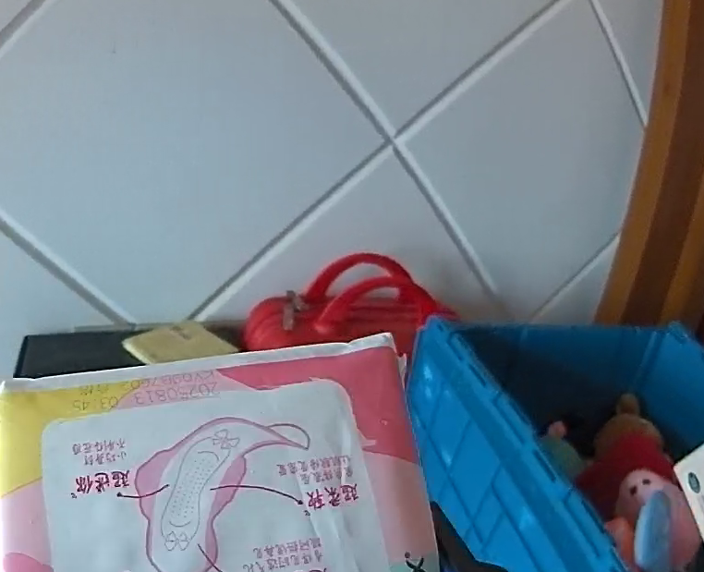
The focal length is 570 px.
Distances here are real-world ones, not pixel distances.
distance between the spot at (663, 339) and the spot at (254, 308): 57.2 cm
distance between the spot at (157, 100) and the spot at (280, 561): 63.5 cm
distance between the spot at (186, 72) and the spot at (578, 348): 57.3 cm
